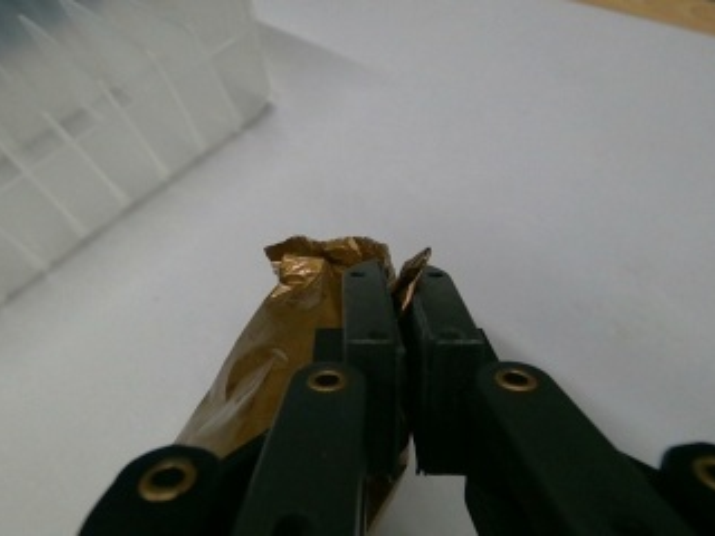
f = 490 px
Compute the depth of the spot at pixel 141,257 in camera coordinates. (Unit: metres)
Around 0.234 m
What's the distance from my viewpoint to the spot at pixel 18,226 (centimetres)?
Around 21.4 cm
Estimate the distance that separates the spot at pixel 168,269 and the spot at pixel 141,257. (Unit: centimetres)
Around 1.8 cm
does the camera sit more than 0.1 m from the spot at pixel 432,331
No
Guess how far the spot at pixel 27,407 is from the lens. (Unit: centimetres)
Around 19.8 cm
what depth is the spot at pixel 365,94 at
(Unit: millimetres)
Around 278 mm
